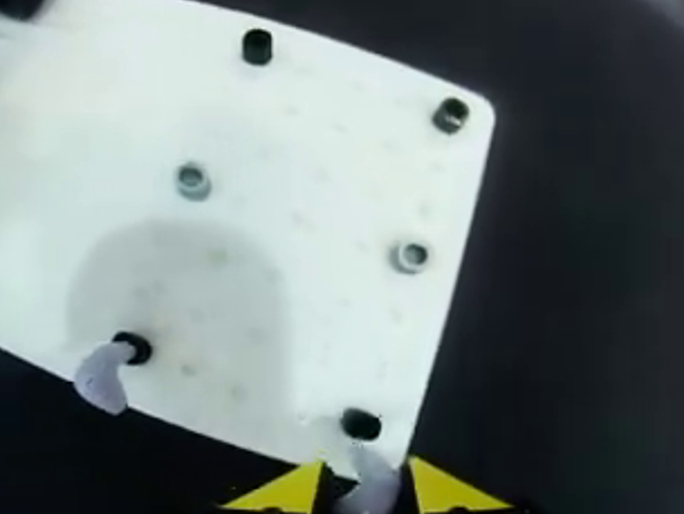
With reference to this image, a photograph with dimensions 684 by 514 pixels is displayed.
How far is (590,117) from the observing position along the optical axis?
7.78 inches

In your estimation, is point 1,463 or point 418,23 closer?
point 1,463

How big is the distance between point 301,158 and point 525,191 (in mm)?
91

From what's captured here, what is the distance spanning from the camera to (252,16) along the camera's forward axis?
177 millimetres

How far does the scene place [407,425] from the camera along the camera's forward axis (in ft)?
0.51

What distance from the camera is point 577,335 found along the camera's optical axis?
0.17m

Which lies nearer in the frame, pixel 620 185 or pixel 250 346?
pixel 250 346

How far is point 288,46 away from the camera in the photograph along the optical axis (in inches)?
6.93

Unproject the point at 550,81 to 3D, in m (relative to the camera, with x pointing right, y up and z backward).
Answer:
(0.096, 0.084, -0.198)

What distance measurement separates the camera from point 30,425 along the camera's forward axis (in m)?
0.14

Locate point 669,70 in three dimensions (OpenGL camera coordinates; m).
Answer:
(0.188, 0.116, -0.216)

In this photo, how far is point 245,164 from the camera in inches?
6.46

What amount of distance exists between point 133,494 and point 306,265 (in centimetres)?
10.2

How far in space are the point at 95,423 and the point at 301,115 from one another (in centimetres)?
13.3

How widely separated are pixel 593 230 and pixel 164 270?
0.17 m

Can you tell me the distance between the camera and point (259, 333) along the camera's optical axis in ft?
0.50

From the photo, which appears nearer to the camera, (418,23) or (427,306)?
(427,306)
